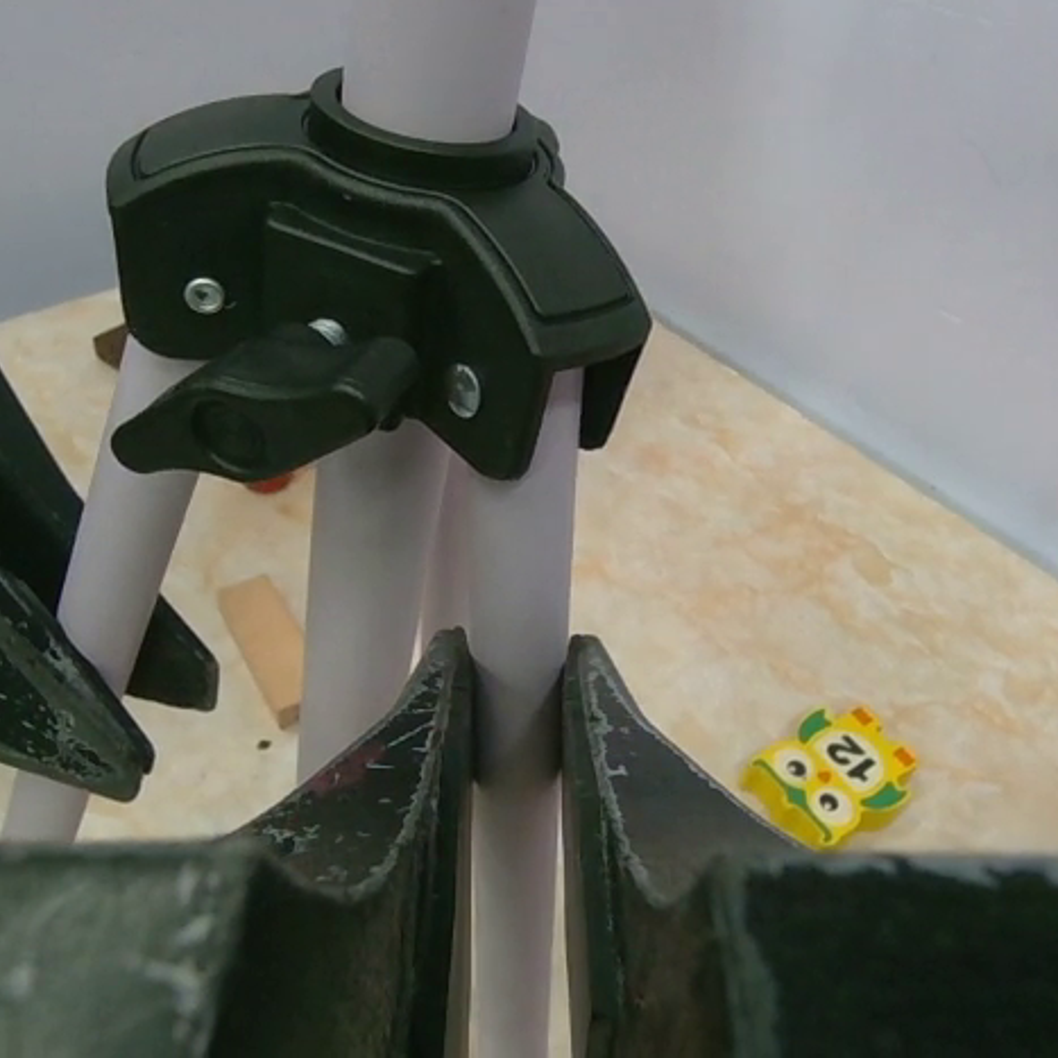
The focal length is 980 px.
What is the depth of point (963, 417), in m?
0.596
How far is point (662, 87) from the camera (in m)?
0.649
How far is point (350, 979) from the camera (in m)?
0.047
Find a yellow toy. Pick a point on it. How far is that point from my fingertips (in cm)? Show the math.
Where the fingertips would meet: pixel (527, 656), depth ≈ 14.9 cm
Yellow toy: pixel (830, 775), depth ≈ 41.7 cm
Forward = object depth - fingertip depth = 41.7 - 14.9 = 26.8 cm
Right of the fingertips ≈ 12.2 cm
Down from the fingertips ≈ 8.8 cm
Distance = √(forward² + right² + down²) = √(26.8² + 12.2² + 8.8²) = 30.7 cm
